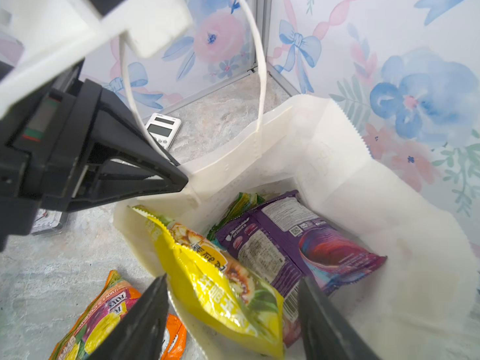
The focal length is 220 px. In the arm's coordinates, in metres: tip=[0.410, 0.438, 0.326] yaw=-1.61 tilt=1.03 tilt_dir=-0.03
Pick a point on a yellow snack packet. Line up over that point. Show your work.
Yellow snack packet: pixel (220, 290)
Where the gripper would land: (232, 295)
Offset right in the image ≈ -0.008 m
Offset up in the image ≈ 0.003 m
Image right, in the arm's axes = (cos(yaw), sin(yaw)) = (cos(-1.61), sin(-1.61)) = (-0.039, -0.999)
Image up, in the arm's axes = (-sin(yaw), cos(yaw)) = (0.999, -0.039)
Move = offset right · image right + offset up · image up = -0.008 · (-0.039, -0.999) + 0.003 · (0.999, -0.039) = (0.003, 0.008) m
New position = tip + move = (0.410, 0.438) + (0.003, 0.008) = (0.413, 0.446) m
Distance to move = √(0.003² + 0.008²) = 0.009 m
Lined up to begin with (within 0.02 m)? 0.009 < 0.02, so yes
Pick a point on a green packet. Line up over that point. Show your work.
Green packet: pixel (246, 200)
Where the gripper would land: (232, 295)
Offset right in the image ≈ 0.019 m
Offset up in the image ≈ 0.122 m
Image right, in the arm's axes = (cos(yaw), sin(yaw)) = (cos(-1.61), sin(-1.61)) = (-0.039, -0.999)
Image up, in the arm's axes = (-sin(yaw), cos(yaw)) = (0.999, -0.039)
Move = offset right · image right + offset up · image up = 0.019 · (-0.039, -0.999) + 0.122 · (0.999, -0.039) = (0.121, -0.024) m
New position = tip + move = (0.410, 0.438) + (0.121, -0.024) = (0.531, 0.414) m
Distance to move = √(0.121² + (-0.024)²) = 0.123 m
Lined up to begin with (within 0.02 m)? 0.123 ≥ 0.02, so no
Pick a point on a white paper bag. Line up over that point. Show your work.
White paper bag: pixel (301, 149)
Where the gripper would land: (232, 295)
Offset right in the image ≈ 0.080 m
Offset up in the image ≈ 0.141 m
Image right, in the arm's axes = (cos(yaw), sin(yaw)) = (cos(-1.61), sin(-1.61)) = (-0.039, -0.999)
Image up, in the arm's axes = (-sin(yaw), cos(yaw)) = (0.999, -0.039)
Move = offset right · image right + offset up · image up = 0.080 · (-0.039, -0.999) + 0.141 · (0.999, -0.039) = (0.138, -0.085) m
New position = tip + move = (0.410, 0.438) + (0.138, -0.085) = (0.548, 0.353) m
Distance to move = √(0.138² + (-0.085)²) = 0.162 m
Lined up to begin with (within 0.02 m)? 0.162 ≥ 0.02, so no
